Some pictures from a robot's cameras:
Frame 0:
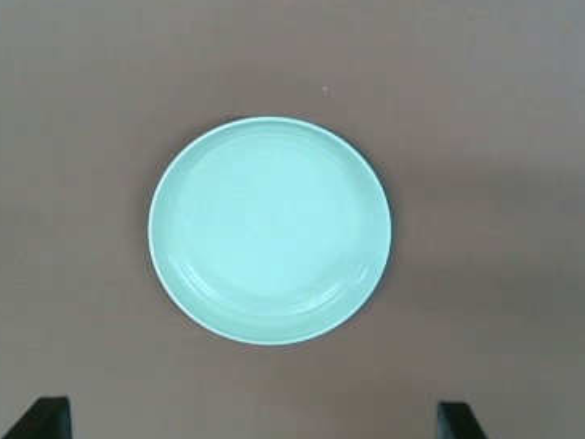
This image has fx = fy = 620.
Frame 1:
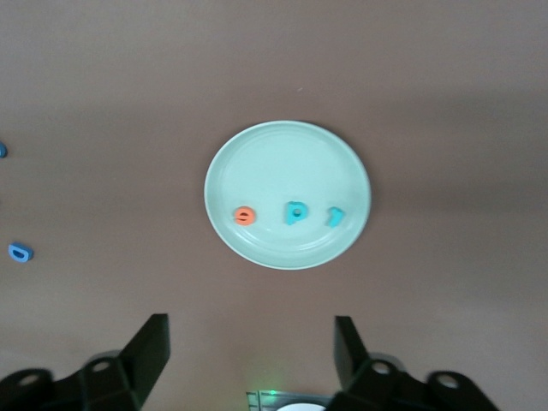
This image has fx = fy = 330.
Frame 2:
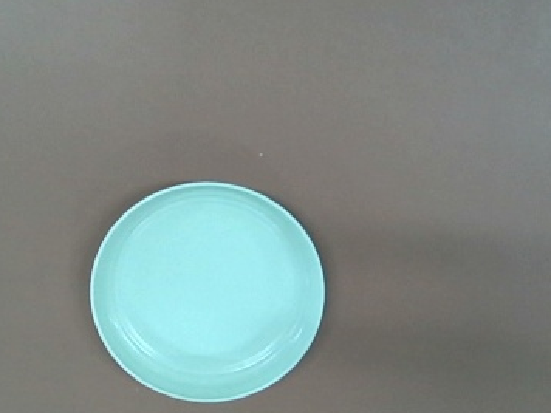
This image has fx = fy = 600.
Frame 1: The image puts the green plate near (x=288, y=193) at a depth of 17 in.
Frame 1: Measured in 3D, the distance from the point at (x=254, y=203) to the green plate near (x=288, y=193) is 2 in.
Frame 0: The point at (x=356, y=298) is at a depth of 21 in.
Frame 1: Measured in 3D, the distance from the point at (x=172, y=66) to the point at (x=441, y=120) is 12 in.
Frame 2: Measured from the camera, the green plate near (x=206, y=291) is 21 in away.
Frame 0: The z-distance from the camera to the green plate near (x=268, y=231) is 21 in.
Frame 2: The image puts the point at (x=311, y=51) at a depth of 19 in.
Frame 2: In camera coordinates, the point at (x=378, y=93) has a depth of 20 in.
